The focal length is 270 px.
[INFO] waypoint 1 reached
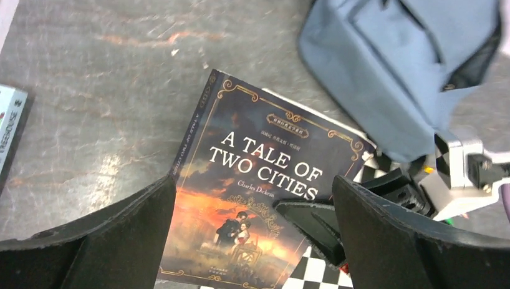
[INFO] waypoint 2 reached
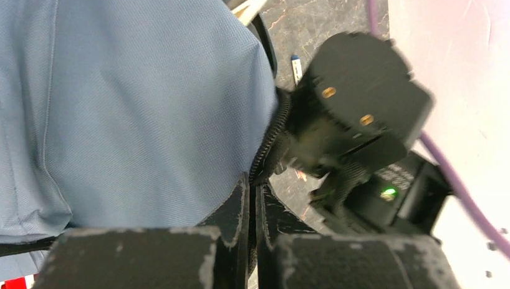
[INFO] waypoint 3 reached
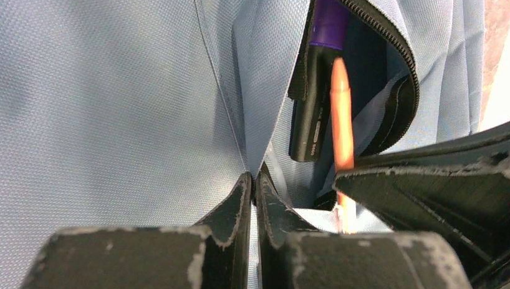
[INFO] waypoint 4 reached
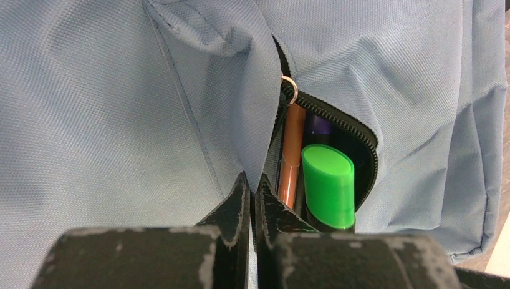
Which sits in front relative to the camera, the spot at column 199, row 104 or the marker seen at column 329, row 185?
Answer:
The marker seen at column 329, row 185.
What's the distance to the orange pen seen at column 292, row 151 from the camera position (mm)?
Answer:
142 mm.
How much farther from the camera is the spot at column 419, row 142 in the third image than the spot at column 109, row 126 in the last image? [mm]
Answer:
110 mm.
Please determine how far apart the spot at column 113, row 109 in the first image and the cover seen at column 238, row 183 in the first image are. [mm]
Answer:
218 mm.
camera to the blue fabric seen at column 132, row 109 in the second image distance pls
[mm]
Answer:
199 mm.
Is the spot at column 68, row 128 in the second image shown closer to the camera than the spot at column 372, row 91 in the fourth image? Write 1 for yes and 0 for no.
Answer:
0
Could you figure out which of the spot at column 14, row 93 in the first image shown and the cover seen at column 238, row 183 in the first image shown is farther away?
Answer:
The spot at column 14, row 93 in the first image shown.
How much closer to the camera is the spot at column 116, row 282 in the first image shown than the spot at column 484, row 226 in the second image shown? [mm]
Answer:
100 mm.
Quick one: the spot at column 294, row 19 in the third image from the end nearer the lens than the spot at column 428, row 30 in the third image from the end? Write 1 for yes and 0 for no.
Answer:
1
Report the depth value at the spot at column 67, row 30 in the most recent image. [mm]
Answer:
105 mm.
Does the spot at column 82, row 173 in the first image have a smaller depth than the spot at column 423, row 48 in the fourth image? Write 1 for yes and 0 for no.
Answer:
0
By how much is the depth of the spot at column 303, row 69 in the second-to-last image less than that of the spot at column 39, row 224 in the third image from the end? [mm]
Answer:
65 mm.
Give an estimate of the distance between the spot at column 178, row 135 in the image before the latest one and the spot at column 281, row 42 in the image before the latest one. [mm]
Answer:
68 mm.
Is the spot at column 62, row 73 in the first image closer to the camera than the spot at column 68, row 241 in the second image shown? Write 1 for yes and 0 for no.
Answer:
0
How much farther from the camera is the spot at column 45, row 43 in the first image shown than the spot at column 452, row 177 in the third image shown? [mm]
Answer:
213 mm.
